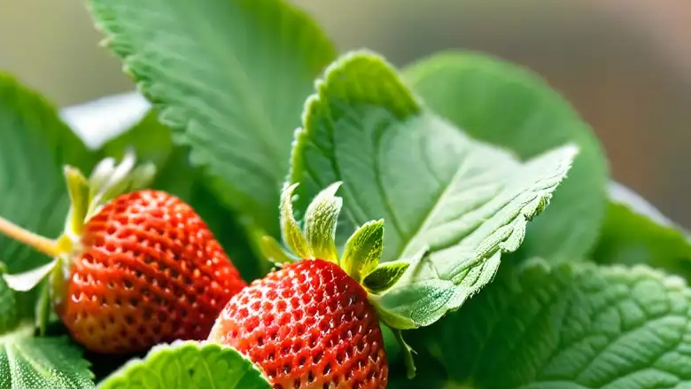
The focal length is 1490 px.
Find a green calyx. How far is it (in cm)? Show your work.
Location: (82, 212)
Edges: (22, 291), (131, 151)
Span in pixels = √((131 - 22)² + (291 - 151)²) = 177 px
Physical span ≈ 2.7 cm
Distance = focal length · physical span / span in pixels = 1490 · 2.7 / 177 = 22.7 cm
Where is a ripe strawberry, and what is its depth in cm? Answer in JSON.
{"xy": [123, 261], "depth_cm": 21.8}
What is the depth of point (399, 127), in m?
0.234
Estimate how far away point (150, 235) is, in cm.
21.9
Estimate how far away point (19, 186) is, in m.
0.251
